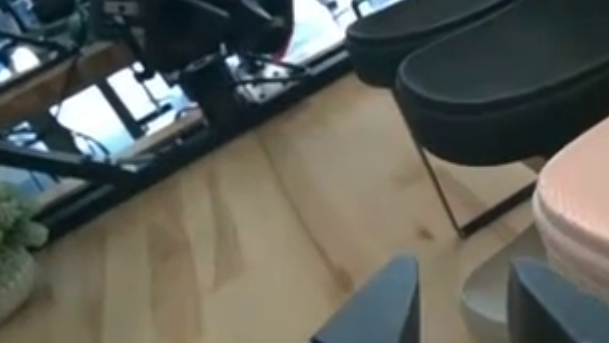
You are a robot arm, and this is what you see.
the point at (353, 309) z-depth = 8 centimeters
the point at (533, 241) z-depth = 36 centimeters
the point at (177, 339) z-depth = 51 centimeters
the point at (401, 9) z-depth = 35 centimeters
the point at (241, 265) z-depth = 55 centimeters
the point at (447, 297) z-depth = 40 centimeters
